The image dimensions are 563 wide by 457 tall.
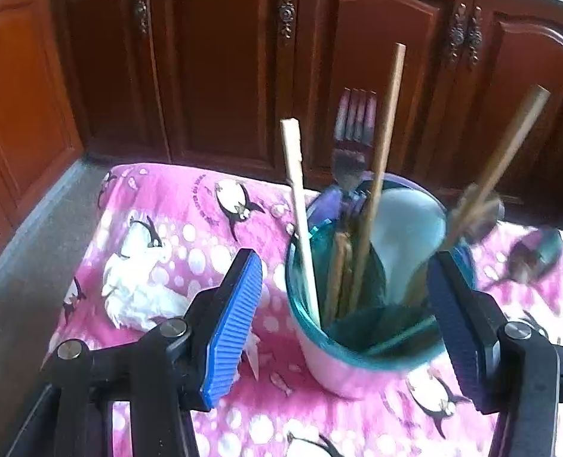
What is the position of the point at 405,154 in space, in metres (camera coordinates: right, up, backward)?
(0.339, 0.202, -0.959)

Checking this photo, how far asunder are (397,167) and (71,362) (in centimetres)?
101.7

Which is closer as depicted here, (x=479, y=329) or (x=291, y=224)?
(x=479, y=329)

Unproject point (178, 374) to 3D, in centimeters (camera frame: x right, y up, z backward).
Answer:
(-2.4, -3.4, -7.8)

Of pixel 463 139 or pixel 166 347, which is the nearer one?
pixel 166 347

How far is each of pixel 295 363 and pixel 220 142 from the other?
88.3cm

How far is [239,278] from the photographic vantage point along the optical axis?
109 mm

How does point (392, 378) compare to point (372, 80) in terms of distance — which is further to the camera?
point (372, 80)

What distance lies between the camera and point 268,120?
977mm

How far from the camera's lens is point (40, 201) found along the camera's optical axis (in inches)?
41.92

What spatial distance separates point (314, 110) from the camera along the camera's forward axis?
92.3 cm

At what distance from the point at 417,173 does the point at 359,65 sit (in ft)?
1.210

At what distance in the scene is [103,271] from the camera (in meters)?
0.348

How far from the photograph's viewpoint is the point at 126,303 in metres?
0.294

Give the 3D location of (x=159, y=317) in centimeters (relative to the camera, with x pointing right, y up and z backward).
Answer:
(-10.4, -7.6, -29.2)

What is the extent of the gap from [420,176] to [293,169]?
903 millimetres

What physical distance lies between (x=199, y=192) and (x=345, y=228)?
0.175m

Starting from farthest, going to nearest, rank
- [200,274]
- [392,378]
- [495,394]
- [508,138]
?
[200,274] → [392,378] → [508,138] → [495,394]

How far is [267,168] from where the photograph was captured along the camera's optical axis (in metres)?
1.108

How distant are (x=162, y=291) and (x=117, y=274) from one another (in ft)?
0.157

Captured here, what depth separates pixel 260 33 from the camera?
79.6 cm

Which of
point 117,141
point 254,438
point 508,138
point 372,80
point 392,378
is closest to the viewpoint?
point 508,138

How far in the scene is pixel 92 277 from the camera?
1.146 ft
